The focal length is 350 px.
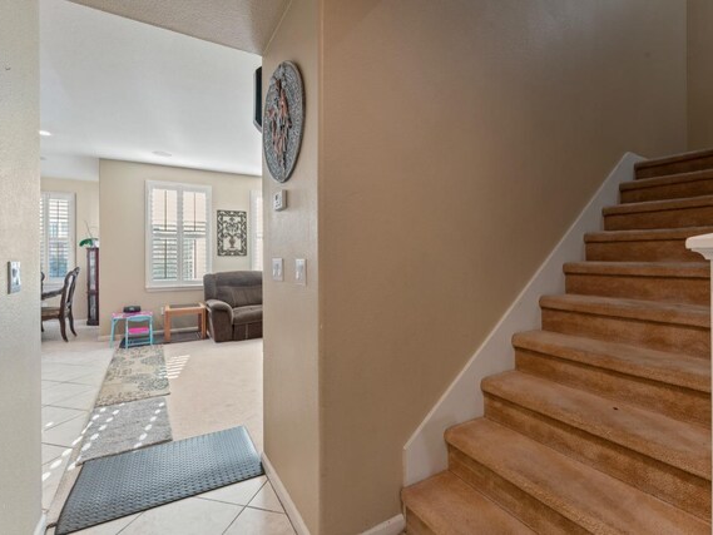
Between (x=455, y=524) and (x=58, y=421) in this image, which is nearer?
(x=455, y=524)

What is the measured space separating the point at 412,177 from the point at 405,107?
0.99 feet

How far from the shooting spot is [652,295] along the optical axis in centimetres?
174

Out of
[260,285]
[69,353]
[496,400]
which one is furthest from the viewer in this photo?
[260,285]

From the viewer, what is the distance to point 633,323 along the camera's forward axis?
161cm

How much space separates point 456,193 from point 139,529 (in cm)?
212

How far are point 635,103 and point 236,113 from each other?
3619 millimetres

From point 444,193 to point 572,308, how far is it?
3.16 ft

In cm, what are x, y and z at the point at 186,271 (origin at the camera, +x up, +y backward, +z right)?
(-6, -601, -293)

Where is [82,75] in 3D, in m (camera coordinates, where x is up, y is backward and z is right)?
(1.60, -2.93, -2.29)

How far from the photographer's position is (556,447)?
140cm

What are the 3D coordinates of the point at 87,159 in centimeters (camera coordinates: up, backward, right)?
(167, -543, -416)

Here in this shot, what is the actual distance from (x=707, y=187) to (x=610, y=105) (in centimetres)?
81

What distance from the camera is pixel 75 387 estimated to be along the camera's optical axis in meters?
3.37

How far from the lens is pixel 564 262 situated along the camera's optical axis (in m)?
2.12

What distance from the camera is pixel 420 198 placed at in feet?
5.09

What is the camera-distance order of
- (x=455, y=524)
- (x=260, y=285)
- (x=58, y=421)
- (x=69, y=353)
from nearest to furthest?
(x=455, y=524) < (x=58, y=421) < (x=69, y=353) < (x=260, y=285)

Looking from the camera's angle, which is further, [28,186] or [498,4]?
[498,4]

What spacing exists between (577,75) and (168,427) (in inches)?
145

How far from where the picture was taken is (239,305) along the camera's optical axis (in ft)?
19.1

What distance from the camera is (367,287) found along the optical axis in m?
1.43

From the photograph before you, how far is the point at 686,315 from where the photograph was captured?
56.0 inches
